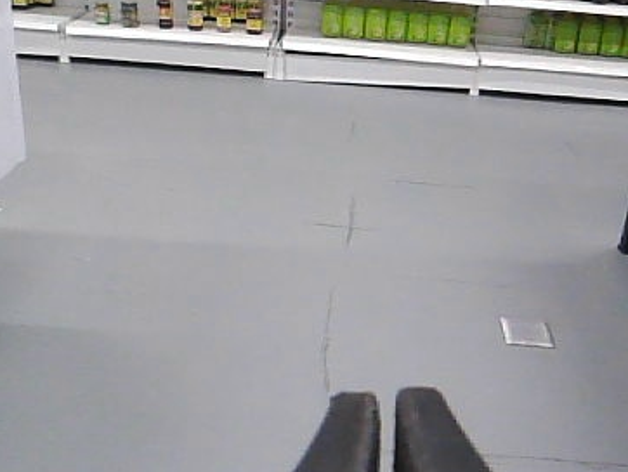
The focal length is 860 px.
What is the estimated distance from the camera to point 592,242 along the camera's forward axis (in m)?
2.50

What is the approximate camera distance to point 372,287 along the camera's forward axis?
2184mm

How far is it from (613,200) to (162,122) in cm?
166.9

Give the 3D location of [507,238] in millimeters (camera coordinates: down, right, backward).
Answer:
(8, 567, -2494)

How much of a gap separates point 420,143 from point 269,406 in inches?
68.48

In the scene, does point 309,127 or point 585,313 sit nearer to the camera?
point 585,313

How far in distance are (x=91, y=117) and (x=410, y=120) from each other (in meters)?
1.24

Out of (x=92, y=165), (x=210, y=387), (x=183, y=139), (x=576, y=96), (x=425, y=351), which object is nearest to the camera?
(x=210, y=387)

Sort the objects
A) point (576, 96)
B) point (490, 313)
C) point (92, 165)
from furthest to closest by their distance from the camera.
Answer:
point (576, 96)
point (92, 165)
point (490, 313)

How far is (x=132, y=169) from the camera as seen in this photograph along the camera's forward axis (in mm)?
2841

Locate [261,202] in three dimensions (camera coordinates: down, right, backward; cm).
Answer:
(-10.3, -16.2, -264.3)

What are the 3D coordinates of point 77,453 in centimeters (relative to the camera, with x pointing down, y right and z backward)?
(38.8, -41.9, -157.1)

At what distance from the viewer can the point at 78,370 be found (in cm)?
180.4

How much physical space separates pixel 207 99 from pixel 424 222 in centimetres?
137.5

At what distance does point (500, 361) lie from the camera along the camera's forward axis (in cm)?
189.0

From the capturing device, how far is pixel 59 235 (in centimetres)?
237.7

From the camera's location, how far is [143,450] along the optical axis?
1586 mm

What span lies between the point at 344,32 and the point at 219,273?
6.970ft

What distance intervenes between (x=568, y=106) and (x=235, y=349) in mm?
2471

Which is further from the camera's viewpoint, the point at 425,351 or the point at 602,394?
the point at 425,351

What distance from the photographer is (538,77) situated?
3.85m

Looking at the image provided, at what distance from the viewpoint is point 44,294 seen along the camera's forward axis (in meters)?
2.08

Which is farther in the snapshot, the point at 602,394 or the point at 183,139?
the point at 183,139
